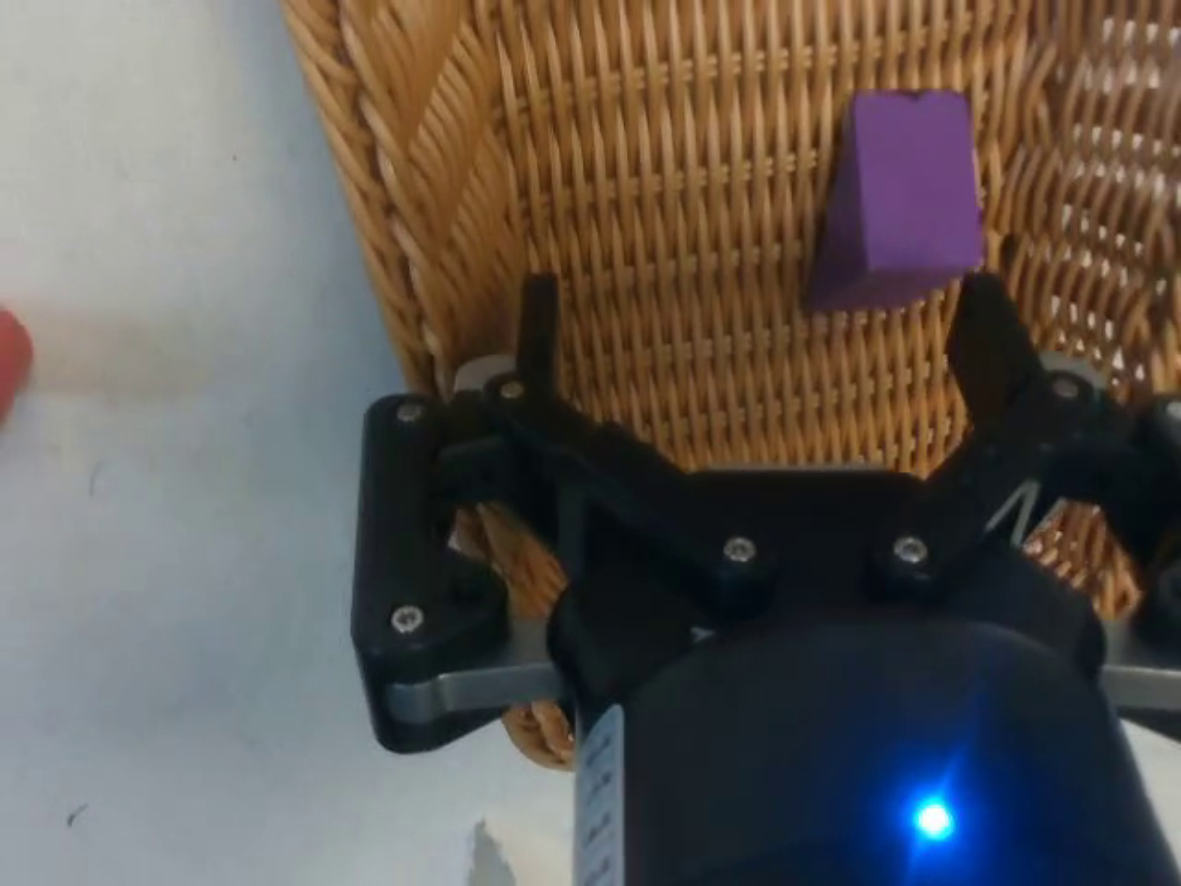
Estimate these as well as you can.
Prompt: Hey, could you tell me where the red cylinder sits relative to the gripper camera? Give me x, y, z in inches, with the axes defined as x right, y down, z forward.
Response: (-5.8, -1.2, 11.3)

